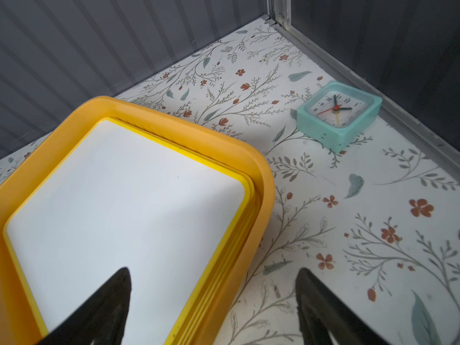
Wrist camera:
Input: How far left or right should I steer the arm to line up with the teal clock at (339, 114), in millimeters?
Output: right: 135
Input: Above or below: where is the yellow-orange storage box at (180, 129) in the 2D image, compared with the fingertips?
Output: above
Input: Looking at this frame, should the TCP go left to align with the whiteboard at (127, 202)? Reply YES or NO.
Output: YES
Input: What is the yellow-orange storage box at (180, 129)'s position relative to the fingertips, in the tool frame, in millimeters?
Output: left: 41, up: 28, forward: 148
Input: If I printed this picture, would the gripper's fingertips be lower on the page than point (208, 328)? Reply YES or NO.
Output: NO
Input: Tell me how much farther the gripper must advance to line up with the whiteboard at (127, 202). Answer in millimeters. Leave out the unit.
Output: 108
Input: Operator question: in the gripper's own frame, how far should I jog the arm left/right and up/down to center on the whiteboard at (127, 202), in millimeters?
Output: left: 97, down: 35
